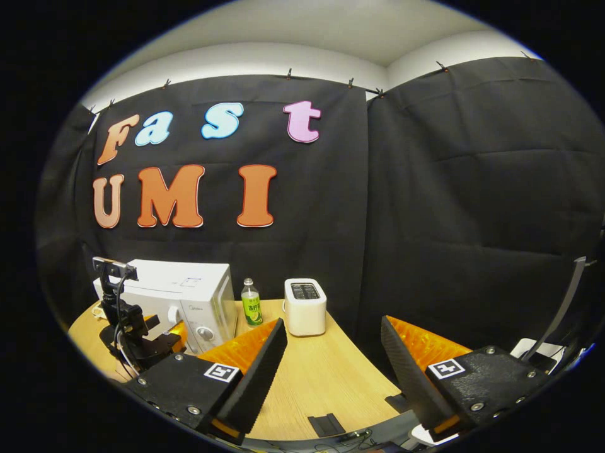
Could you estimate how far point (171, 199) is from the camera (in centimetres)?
78.8

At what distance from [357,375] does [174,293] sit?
0.53 meters

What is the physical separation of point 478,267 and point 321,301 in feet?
1.84

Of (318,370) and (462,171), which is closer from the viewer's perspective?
(318,370)

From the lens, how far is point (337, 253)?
1.03m

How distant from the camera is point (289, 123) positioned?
889mm

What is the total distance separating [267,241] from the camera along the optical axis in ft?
3.09

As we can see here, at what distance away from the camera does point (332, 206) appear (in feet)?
3.28

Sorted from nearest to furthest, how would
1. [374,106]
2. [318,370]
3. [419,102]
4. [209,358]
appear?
[209,358]
[318,370]
[419,102]
[374,106]

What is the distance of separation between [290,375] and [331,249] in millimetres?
734

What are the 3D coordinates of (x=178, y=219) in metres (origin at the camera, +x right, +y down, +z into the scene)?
(-0.586, -0.038, 0.809)

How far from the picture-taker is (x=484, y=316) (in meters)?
0.41

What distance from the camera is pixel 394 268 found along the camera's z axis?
0.87m

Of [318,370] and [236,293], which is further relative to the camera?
[236,293]

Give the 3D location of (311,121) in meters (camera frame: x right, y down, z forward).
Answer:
(0.028, -0.625, 0.924)

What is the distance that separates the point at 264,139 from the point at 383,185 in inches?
25.87

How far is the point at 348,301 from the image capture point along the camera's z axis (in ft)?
3.55

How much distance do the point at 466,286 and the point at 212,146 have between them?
4.111ft

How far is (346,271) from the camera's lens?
105.7cm

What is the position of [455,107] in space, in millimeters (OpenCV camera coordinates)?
(604, -581, 507)

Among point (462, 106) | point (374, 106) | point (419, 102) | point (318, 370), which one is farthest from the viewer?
point (374, 106)

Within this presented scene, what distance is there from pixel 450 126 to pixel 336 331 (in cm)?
102.2

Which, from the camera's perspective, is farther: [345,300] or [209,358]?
[345,300]
